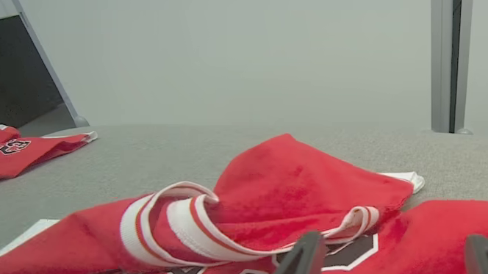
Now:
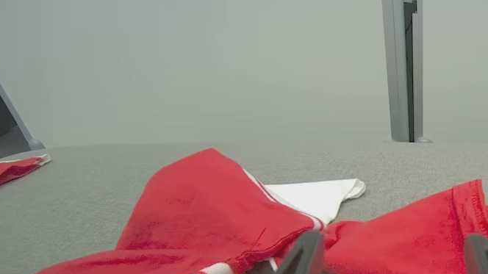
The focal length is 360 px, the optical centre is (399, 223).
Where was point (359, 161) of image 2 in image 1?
[406, 151]
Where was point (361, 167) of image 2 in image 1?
[409, 157]
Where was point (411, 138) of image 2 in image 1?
[452, 129]
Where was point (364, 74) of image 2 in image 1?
[407, 62]
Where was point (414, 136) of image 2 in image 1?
[455, 127]
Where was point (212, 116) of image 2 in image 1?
[251, 100]
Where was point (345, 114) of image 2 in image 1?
[385, 102]
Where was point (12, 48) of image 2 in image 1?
[62, 26]
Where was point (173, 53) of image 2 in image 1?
[217, 35]
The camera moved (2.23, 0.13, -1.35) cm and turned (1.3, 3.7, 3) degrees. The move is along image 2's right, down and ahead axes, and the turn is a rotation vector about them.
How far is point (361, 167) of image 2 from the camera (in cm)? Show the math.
Same point in image 1: (409, 157)
Lens distortion: small
Corrected for the turn = (409, 157) rotated by (-1.3, -3.7, -3) degrees = (383, 166)
Shift in x = 383 - 361 = 22 px
Pixels from centre = 383 - 399 = -16 px
Depth = (focal length · move right - pixels from centre · move ahead) / shift = (360 · 2.23 - (-16) · (-1.35)) / 22 = (802.8 - 21.6) / 22 = 781.2 / 22 = 35.5 cm
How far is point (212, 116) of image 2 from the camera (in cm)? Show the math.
Same point in image 1: (251, 100)
Lens distortion: small
Corrected for the turn = (251, 100) rotated by (-1.3, -3.7, -3) degrees = (218, 114)
Shift in x = 218 - 212 = 6 px, too small to triangulate
Depth ≈ 77.9 cm
